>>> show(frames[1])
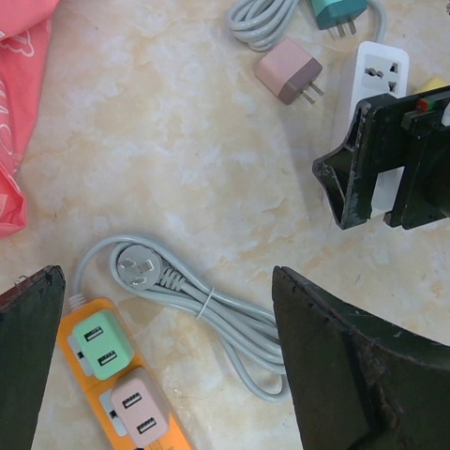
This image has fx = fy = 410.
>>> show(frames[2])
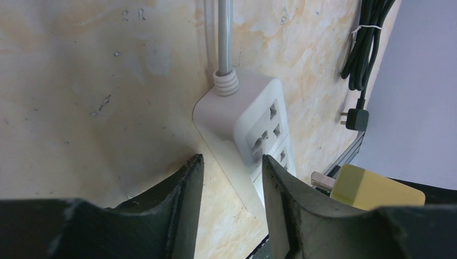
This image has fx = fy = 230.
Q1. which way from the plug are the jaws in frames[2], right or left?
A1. Left.

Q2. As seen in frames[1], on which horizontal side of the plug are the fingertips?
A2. Right.

